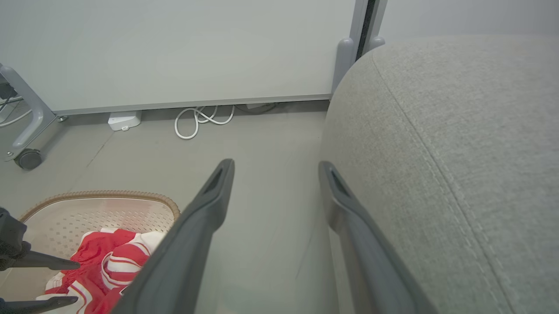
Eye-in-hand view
Q1. Which is closer to where the photo was taken from, the spot at pixel [346, 144] or the pale wall panel at [174, 52]?
(a) the spot at pixel [346, 144] (b) the pale wall panel at [174, 52]
A1. (a)

Q2. Estimate the camera's range to the spot at pixel [211, 92].
(a) 64.0 cm (b) 21.3 cm (c) 36.9 cm
A2. (a)

Q3. How far is the spot at pixel [165, 211] from where the picture was taken?
(a) 35.9 cm (b) 123.0 cm (c) 66.4 cm
A3. (a)

Q4. Which is further off, the spot at pixel [60, 121] or the spot at pixel [469, 222]?
(a) the spot at pixel [60, 121] (b) the spot at pixel [469, 222]
A4. (a)

Q5. What is the depth value of the spot at pixel [364, 186]?
(a) 19.8 cm (b) 31.8 cm
A5. (a)

Q6. Based on this photo, what's the distance between the spot at pixel [364, 186] and the pale wall panel at [174, 52]?
(a) 57.9 cm (b) 89.6 cm
A6. (a)

